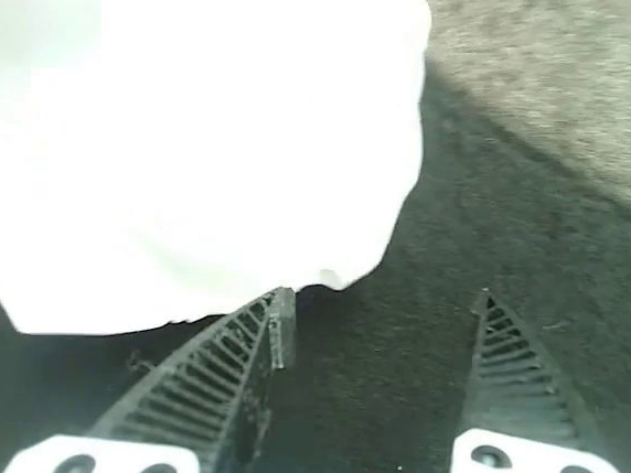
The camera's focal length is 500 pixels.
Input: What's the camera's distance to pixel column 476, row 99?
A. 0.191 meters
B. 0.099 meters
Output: A.
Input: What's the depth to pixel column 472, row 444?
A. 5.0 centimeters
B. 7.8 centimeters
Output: B.
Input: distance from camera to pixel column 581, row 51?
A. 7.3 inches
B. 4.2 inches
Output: A.
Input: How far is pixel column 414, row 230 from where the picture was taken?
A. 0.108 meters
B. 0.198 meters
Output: B.
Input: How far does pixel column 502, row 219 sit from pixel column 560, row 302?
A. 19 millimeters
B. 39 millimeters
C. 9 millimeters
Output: B.
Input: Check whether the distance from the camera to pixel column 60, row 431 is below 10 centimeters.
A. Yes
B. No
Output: B.
